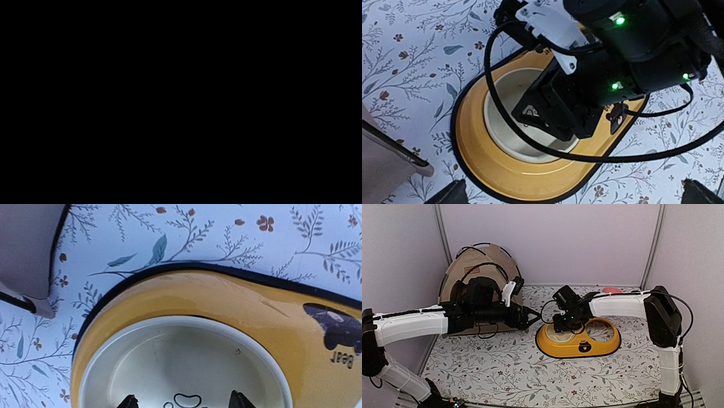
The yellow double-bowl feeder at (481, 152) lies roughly 20.2 centimetres from the fingertips.
